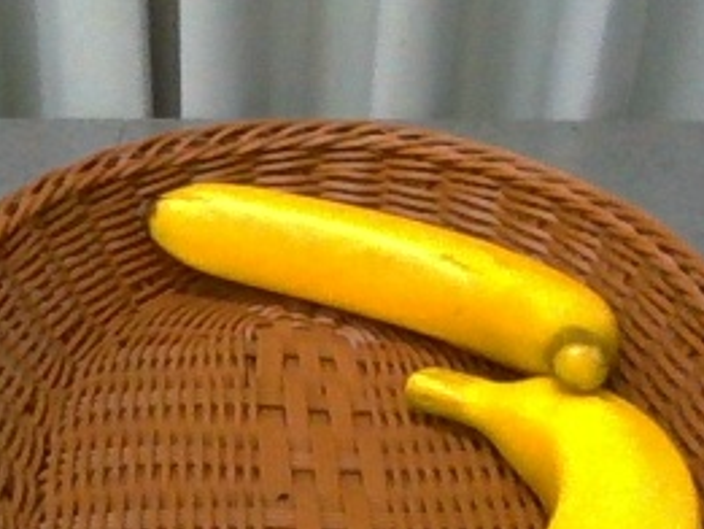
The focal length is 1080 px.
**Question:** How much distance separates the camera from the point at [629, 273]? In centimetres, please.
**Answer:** Around 38.2 cm.

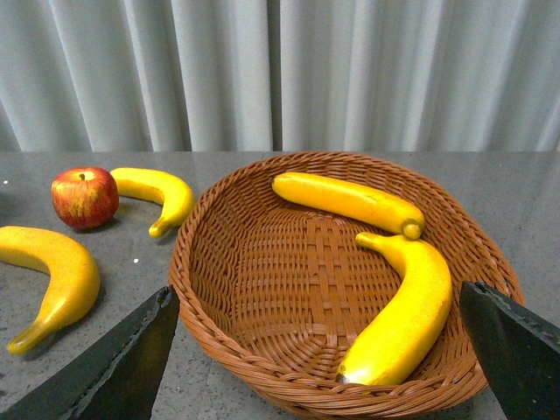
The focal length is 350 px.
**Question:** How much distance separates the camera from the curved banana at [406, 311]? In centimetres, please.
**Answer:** Around 24.1 cm.

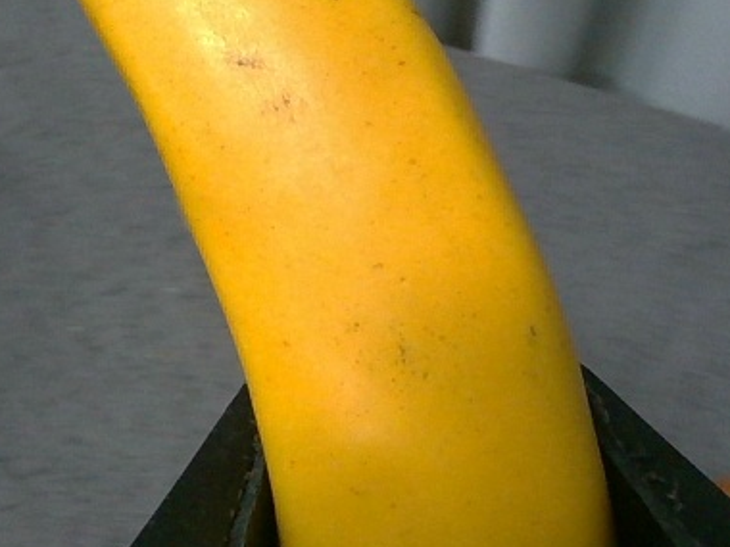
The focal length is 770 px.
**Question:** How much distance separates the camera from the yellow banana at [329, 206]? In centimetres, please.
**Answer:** Around 7.2 cm.

